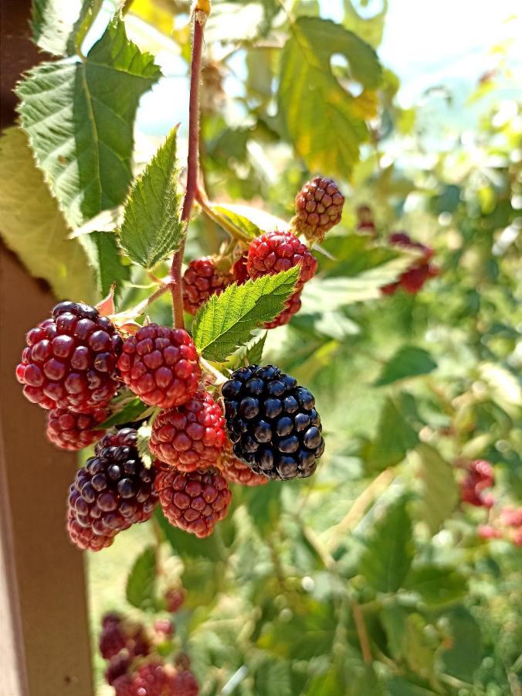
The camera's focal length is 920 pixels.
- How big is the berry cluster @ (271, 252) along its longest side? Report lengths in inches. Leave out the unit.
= 2
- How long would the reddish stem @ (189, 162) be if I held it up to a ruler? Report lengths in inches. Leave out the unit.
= 3
